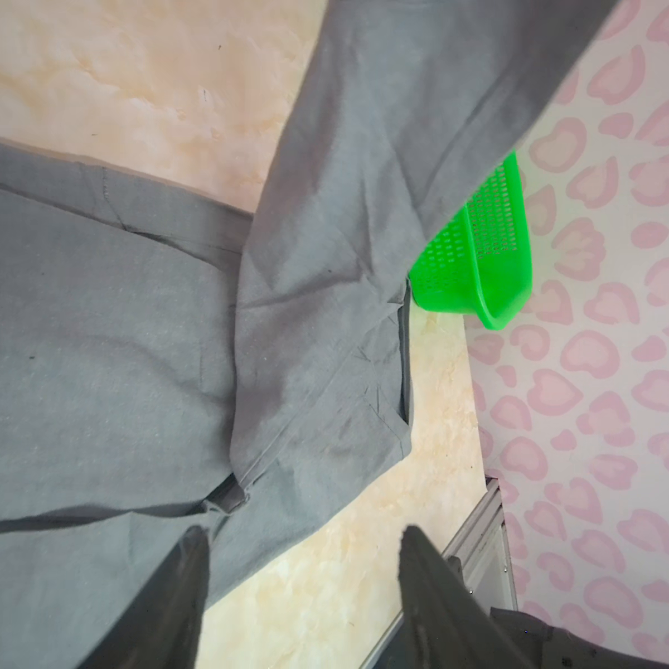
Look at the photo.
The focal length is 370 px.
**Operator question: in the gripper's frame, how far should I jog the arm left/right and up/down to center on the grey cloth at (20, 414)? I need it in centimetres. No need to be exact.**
left by 14 / down by 3

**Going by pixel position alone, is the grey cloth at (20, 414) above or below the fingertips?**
above

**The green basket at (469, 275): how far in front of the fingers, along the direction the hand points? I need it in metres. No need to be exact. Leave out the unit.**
0.33

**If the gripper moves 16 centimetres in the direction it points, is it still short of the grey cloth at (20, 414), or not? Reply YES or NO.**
NO

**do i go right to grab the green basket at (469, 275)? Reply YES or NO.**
YES

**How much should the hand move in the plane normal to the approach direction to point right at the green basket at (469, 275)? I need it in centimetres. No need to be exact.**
right by 19 / down by 4

